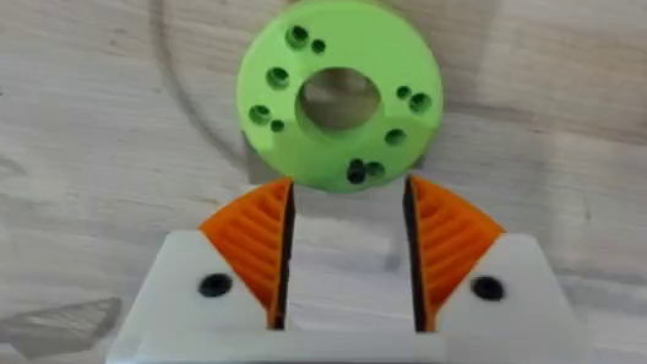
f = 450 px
Query: Could you tell me how far apart the spot at (x=400, y=22) and the spot at (x=594, y=197) really are, in centimetres?
Result: The distance of the spot at (x=400, y=22) from the spot at (x=594, y=197) is about 14.6 cm.
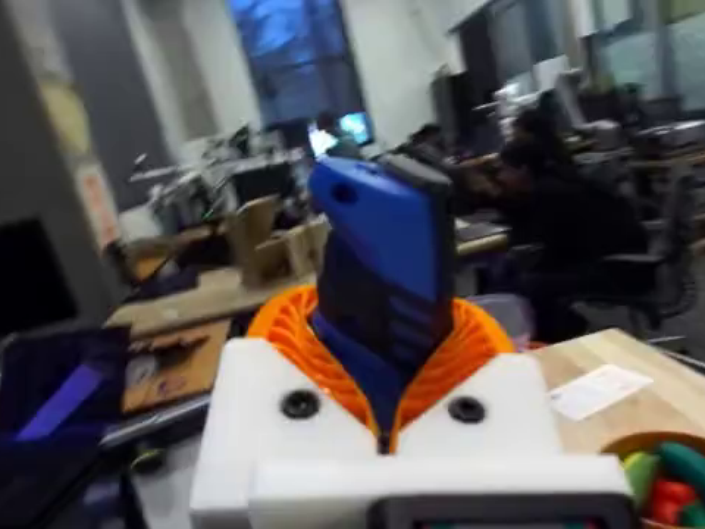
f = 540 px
Query: Could you tell me how far apart the spot at (x=66, y=353) and the spot at (x=329, y=56) really are, in centimetres?
Result: The distance of the spot at (x=66, y=353) from the spot at (x=329, y=56) is about 589.0 cm.
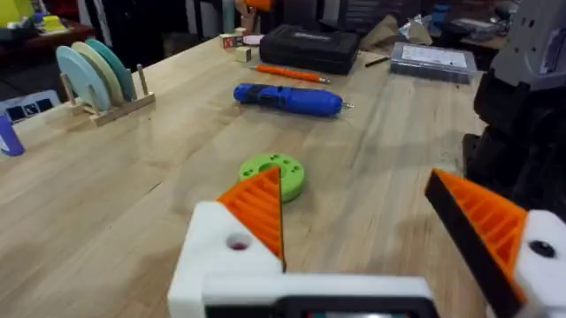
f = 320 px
Query: Could you tell me how far apart the spot at (x=335, y=29) and the spot at (x=124, y=143) really are, in centimetres?
Result: The distance of the spot at (x=335, y=29) from the spot at (x=124, y=143) is about 153.7 cm.
